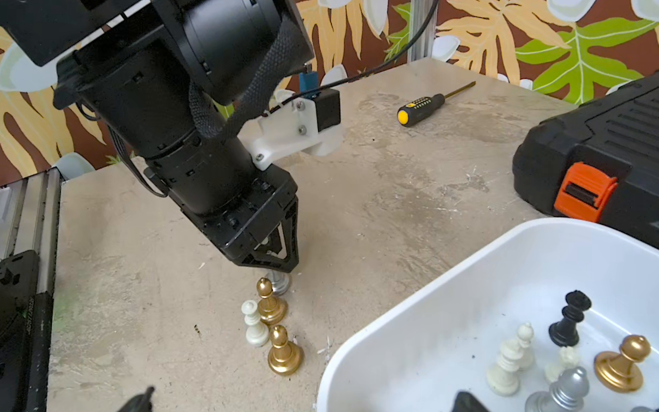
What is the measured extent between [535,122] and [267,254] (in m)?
0.434

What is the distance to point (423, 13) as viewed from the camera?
756mm

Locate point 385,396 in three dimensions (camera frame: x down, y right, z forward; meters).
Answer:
(0.122, 0.037, 0.253)

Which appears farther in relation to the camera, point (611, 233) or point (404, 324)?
point (611, 233)

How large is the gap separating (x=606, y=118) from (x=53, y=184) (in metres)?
0.689

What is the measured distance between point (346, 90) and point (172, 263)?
0.440 m

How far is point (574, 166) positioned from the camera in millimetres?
337

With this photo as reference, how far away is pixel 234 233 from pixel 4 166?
1.664ft

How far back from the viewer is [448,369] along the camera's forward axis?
0.270 m

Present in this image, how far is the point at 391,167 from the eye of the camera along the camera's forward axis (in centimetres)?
47.4

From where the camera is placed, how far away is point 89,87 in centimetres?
17.4

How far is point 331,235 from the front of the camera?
1.267 feet

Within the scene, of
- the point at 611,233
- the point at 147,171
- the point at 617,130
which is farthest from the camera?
the point at 617,130

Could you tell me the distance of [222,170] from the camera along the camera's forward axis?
23.0cm

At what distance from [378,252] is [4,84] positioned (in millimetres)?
535

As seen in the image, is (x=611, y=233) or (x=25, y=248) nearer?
(x=611, y=233)

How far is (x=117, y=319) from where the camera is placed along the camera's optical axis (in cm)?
32.0

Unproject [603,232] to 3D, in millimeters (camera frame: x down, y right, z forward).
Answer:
(17, 190, 274)

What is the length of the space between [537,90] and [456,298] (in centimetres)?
52.5

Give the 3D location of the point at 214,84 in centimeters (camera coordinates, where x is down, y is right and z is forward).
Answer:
(-6.0, -6.1, 18.7)

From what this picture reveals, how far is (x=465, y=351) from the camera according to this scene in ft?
0.916

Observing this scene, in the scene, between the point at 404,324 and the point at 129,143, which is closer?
the point at 129,143

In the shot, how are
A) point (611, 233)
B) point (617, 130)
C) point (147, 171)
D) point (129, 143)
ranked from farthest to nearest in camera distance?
point (617, 130) > point (611, 233) > point (147, 171) > point (129, 143)
